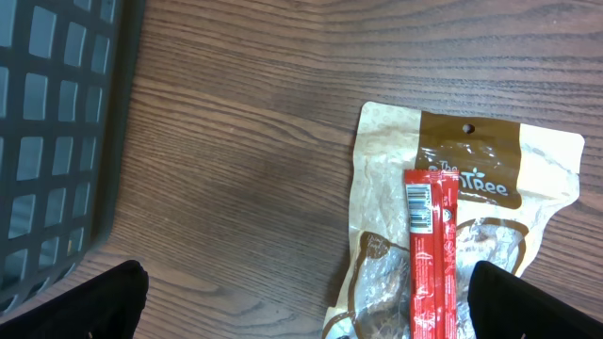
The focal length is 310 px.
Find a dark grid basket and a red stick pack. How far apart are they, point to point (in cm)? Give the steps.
Dark grid basket: pixel (68, 38), depth: about 18.6 cm
Red stick pack: pixel (431, 185), depth: about 20.3 cm
Gap across the image: about 24.7 cm
Depth gap = 20.3 - 18.6 = 1.7 cm
Straight-line distance = sqrt(gap across the image^2 + depth gap^2) = sqrt(24.7^2 + 1.7^2) = 24.8 cm
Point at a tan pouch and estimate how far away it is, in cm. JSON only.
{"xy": [515, 159], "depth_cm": 21.1}
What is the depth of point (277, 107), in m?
0.252
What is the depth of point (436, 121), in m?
0.226
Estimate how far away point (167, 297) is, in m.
0.285
